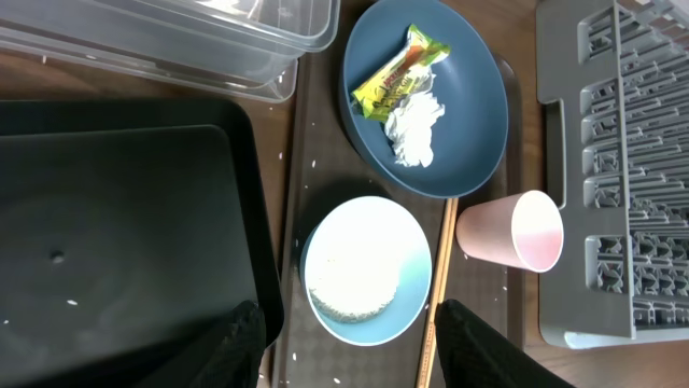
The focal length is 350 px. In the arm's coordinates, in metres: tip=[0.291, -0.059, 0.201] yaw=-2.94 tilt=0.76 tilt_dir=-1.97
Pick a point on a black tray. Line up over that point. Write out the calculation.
Black tray: at (130, 243)
Going straight down, the gripper lands at: (221, 270)
Gap right in the picture ~ -0.063 m
Gap up in the picture ~ 0.020 m
Picture right, in the arm's axes = (cos(yaw), sin(yaw)) = (cos(-2.94), sin(-2.94)) = (-0.980, -0.200)
Picture up, in the arm's axes = (-sin(yaw), cos(yaw)) = (0.200, -0.980)
Move = gap right * picture right + gap up * picture up = -0.063 * (-0.980, -0.200) + 0.020 * (0.200, -0.980) = (0.066, -0.007) m
Goal = tip + move = (0.291, -0.059) + (0.066, -0.007) = (0.357, -0.066) m
Distance to move = sqrt(0.066**2 + (-0.007)**2) = 0.066 m
Already lined up (within 0.02 m)? 0.066 >= 0.02, so no
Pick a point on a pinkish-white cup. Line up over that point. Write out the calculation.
Pinkish-white cup: at (510, 232)
Going straight down, the gripper lands at: (221, 270)
Gap right in the picture ~ 0.235 m
Gap up in the picture ~ 0.034 m
Picture right, in the arm's axes = (cos(yaw), sin(yaw)) = (cos(-2.94), sin(-2.94)) = (-0.980, -0.200)
Picture up, in the arm's axes = (-sin(yaw), cos(yaw)) = (0.200, -0.980)
Move = gap right * picture right + gap up * picture up = 0.235 * (-0.980, -0.200) + 0.034 * (0.200, -0.980) = (-0.223, -0.080) m
Goal = tip + move = (0.291, -0.059) + (-0.223, -0.080) = (0.068, -0.139) m
Distance to move = sqrt((-0.223)**2 + (-0.080)**2) = 0.237 m
Already lined up (within 0.02 m)? 0.237 >= 0.02, so no
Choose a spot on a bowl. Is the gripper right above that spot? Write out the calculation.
Bowl: at (469, 130)
Going straight down, the gripper lands at: (221, 270)
Gap right in the picture ~ 0.255 m
Gap up in the picture ~ 0.149 m
Picture right, in the arm's axes = (cos(yaw), sin(yaw)) = (cos(-2.94), sin(-2.94)) = (-0.980, -0.200)
Picture up, in the arm's axes = (-sin(yaw), cos(yaw)) = (0.200, -0.980)
Move = gap right * picture right + gap up * picture up = 0.255 * (-0.980, -0.200) + 0.149 * (0.200, -0.980) = (-0.220, -0.197) m
Goal = tip + move = (0.291, -0.059) + (-0.220, -0.197) = (0.071, -0.256) m
Distance to move = sqrt((-0.220)**2 + (-0.197)**2) = 0.295 m
Lined up (within 0.02 m)? 0.295 >= 0.02, so no
